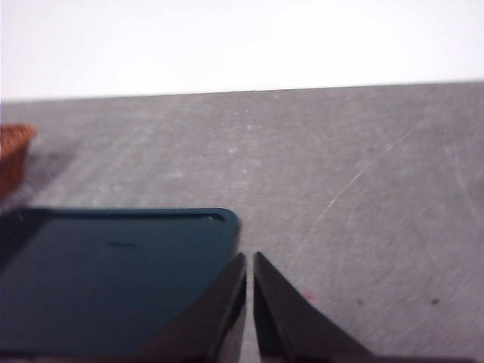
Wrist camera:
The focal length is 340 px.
Tell me the along-axis distance from the gripper's tips to the basket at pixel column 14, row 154. In cm, please. Round it. -> Close to 29 cm.
Sideways, where's the basket compared to the fingertips (cm)? Round it. -> 28 cm left to line up with the basket.
